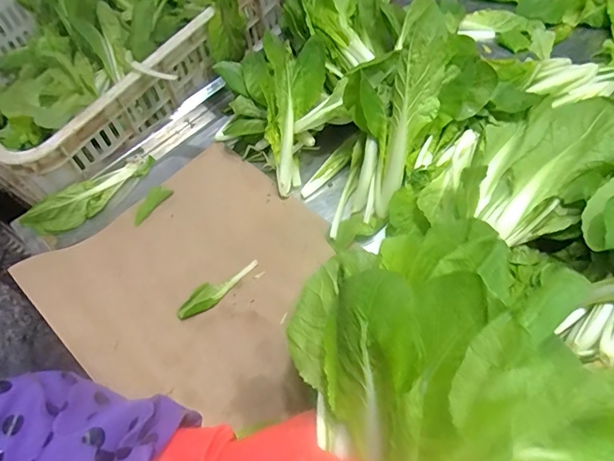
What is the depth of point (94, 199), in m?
0.55
